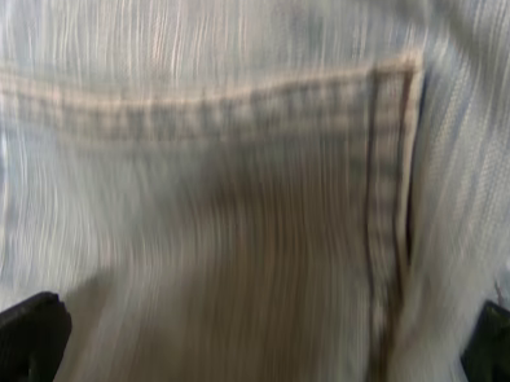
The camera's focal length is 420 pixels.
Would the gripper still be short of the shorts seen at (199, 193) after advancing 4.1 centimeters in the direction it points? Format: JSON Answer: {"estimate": false}
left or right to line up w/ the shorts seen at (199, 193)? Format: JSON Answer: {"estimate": "left"}
